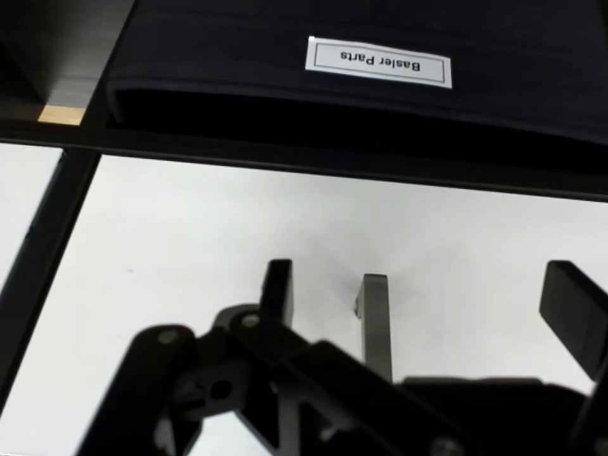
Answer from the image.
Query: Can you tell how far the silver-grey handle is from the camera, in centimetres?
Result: 20.6 centimetres
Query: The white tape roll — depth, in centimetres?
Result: No white tape roll in view, so I can't say.
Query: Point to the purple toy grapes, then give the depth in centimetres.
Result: The camera can't see the purple toy grapes from here.
